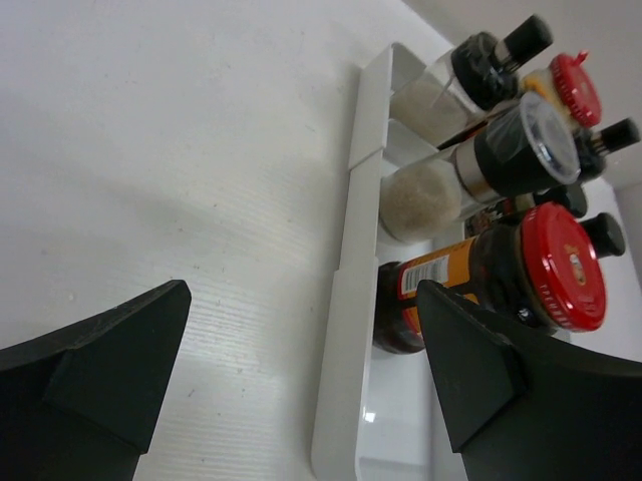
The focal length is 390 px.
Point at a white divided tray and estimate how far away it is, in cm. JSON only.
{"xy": [379, 430], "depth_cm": 26.3}
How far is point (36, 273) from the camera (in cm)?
18.0
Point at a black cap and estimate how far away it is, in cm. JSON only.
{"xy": [605, 232], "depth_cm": 27.3}
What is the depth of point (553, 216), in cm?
19.3
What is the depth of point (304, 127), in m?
0.313
